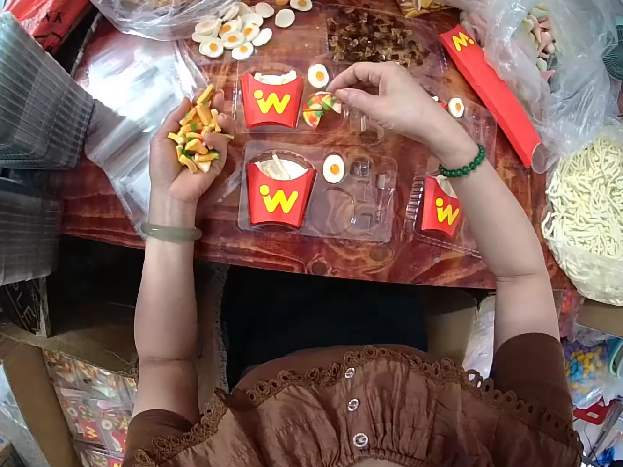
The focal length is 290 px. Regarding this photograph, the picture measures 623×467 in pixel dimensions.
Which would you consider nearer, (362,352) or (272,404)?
(272,404)

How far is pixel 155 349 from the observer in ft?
0.932

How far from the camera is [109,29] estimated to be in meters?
0.304

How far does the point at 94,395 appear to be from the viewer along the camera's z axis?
1.458 feet

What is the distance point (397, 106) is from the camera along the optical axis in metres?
0.243

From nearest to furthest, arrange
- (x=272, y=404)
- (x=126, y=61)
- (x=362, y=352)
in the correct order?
(x=272, y=404), (x=362, y=352), (x=126, y=61)

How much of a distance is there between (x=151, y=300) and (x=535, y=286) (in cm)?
43.6

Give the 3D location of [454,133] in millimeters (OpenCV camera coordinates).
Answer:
(136, -94, 236)

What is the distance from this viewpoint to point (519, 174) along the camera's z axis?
1.398ft

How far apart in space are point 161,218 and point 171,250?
3.6 centimetres

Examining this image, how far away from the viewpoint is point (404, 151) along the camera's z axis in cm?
38.9

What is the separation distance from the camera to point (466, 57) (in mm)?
366

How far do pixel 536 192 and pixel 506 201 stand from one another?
1.039ft

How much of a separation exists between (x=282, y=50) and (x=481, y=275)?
0.483 m

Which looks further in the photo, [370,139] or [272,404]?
[370,139]

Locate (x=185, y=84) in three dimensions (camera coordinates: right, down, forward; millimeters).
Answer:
(-176, -208, 334)

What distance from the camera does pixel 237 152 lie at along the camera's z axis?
1.167 ft

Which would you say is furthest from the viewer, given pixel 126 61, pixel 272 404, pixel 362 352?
pixel 126 61

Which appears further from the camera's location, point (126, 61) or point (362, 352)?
point (126, 61)

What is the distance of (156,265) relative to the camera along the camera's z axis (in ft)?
0.923

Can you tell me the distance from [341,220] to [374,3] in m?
0.384

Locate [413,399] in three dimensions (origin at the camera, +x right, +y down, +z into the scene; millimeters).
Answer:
(88, 144, 206)

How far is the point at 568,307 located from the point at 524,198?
112.8 cm
